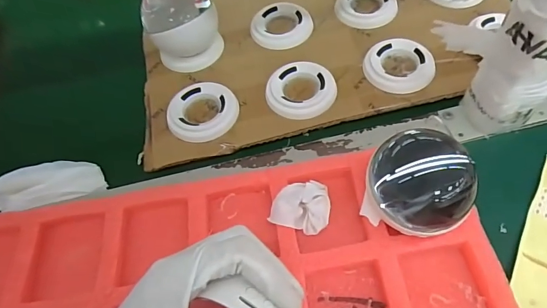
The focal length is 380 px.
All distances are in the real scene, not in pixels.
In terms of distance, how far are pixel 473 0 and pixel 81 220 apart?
462mm

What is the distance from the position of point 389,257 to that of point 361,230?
0.032m

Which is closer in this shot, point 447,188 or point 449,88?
point 447,188

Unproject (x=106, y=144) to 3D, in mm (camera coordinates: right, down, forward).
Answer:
(-276, -16, 645)

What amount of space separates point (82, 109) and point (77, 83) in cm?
4.0

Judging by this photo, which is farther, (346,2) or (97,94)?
(97,94)

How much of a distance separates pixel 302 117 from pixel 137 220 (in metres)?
0.177

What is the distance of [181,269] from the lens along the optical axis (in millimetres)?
211

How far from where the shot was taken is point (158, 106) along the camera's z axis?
0.404m

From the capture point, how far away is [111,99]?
666mm

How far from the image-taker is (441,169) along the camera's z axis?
256 mm

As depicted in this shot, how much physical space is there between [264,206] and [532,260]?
21.5 cm

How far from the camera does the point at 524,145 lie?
1.117ft

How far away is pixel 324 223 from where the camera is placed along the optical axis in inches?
11.88

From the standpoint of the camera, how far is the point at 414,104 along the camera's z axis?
1.232 ft

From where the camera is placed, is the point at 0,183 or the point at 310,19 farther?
the point at 310,19

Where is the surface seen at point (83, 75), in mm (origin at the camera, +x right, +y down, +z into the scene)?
(-298, -123, 614)

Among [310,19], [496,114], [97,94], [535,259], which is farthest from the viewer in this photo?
[97,94]

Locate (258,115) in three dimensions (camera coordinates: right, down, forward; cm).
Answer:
(-1.5, -3.9, 38.6)

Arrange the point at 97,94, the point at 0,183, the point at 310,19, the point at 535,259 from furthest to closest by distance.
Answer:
the point at 97,94 → the point at 310,19 → the point at 0,183 → the point at 535,259

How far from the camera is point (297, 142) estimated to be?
37.8cm

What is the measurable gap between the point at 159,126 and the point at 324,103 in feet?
0.555

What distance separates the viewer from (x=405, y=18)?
43.6cm
